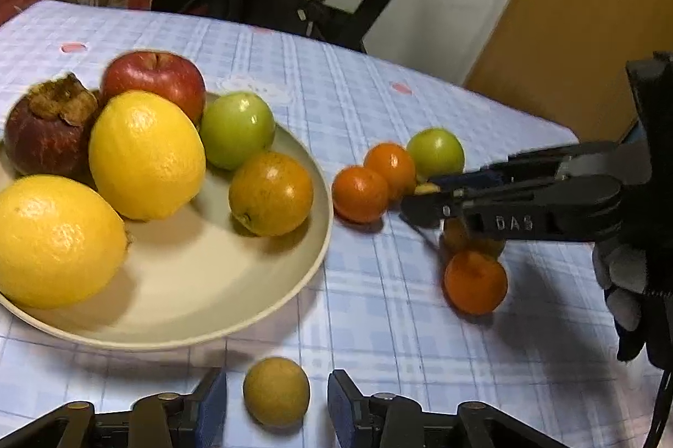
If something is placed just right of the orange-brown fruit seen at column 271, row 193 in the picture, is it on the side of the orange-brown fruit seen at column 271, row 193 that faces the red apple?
no
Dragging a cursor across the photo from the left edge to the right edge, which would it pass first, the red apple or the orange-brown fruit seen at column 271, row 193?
the red apple
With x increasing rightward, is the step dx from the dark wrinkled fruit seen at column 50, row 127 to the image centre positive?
yes
